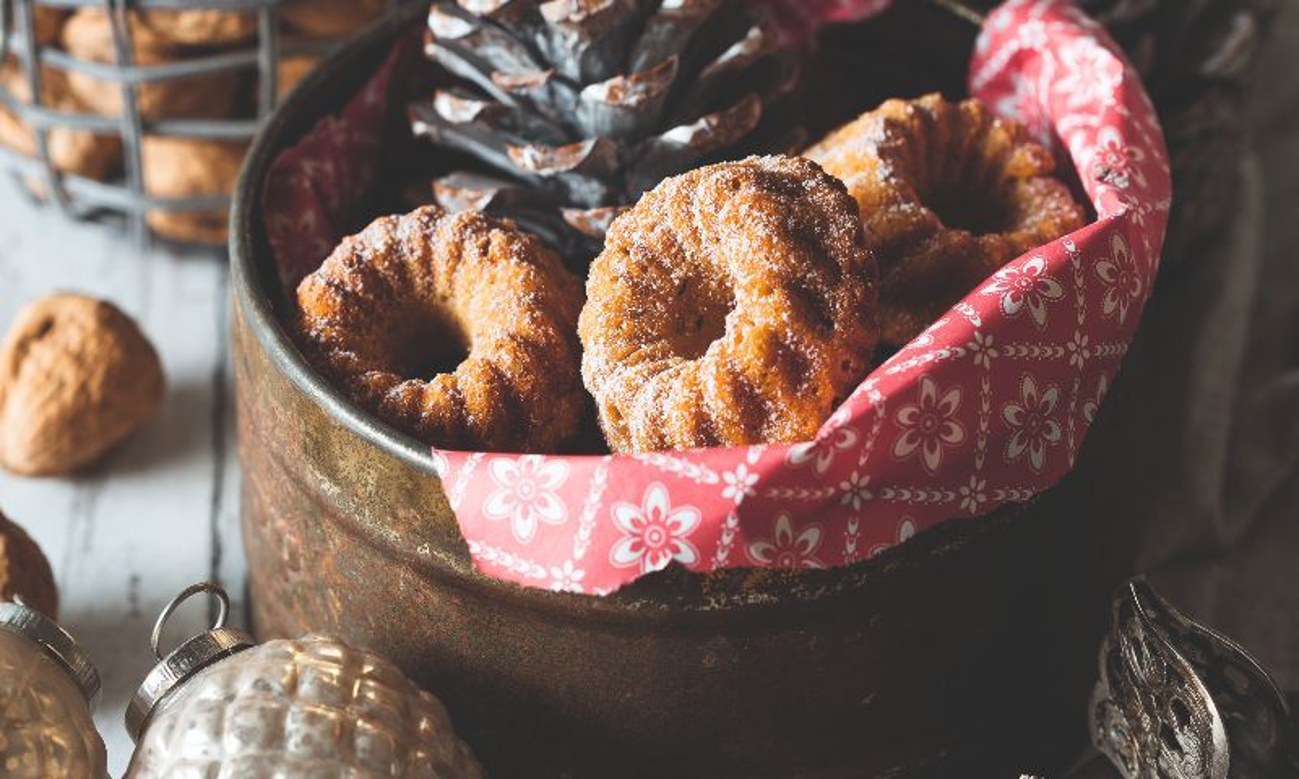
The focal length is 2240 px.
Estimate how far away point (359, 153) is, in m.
0.520
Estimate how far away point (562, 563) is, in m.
0.407
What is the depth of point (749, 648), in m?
0.424
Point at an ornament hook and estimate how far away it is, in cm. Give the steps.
Location: (181, 599)
Endpoints: (150, 636), (224, 591)
Span in pixels = sqrt((224 - 150)^2 + (636 - 591)^2) = 87 px
Actual span ≈ 1.7 cm
Depth = focal length * actual span / span in pixels = 2240 * 1.7 / 87 = 43.8 cm
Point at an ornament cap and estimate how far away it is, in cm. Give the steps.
Location: (184, 656)
Endpoints: (127, 731), (229, 599)
Span in pixels = sqrt((229 - 127)^2 + (731 - 599)^2) = 167 px
Actual span ≈ 3.2 cm
Depth = focal length * actual span / span in pixels = 2240 * 3.2 / 167 = 42.9 cm
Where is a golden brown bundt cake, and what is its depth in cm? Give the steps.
Location: (728, 307)
Endpoints: (604, 427), (848, 197)
Span in pixels = sqrt((848 - 604)^2 + (427 - 197)^2) = 335 px
Actual span ≈ 6.4 cm
Depth = focal length * actual span / span in pixels = 2240 * 6.4 / 335 = 42.8 cm
